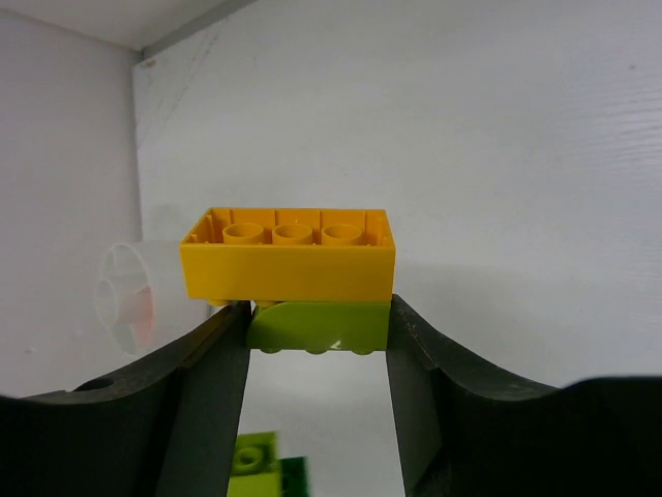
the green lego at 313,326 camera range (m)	0.13
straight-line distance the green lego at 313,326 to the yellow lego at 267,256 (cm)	3
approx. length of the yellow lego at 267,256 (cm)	6
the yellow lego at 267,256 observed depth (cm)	12
